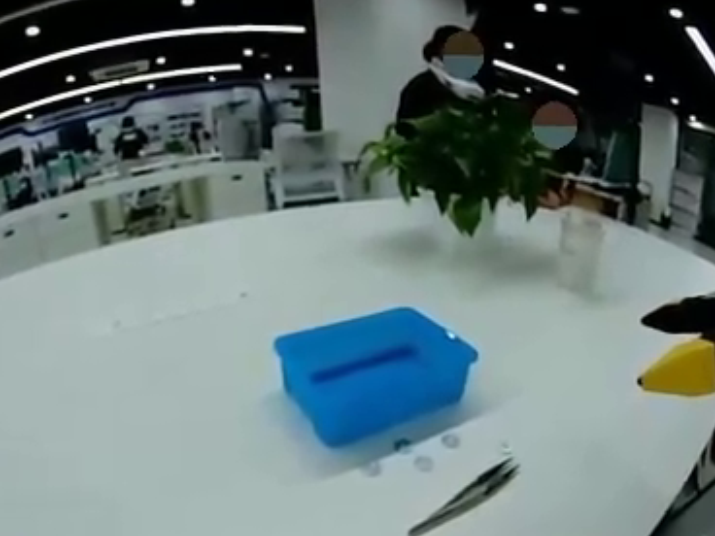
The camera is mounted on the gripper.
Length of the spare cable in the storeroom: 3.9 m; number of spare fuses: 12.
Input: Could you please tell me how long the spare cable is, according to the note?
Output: The spare cable is 3.9 m long.
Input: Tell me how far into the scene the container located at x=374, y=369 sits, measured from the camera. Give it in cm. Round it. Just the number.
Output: 43
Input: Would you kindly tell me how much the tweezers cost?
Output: Sorry, the photo can't show their price.
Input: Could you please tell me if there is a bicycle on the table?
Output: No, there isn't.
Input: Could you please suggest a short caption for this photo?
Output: Robot gripper at a white table
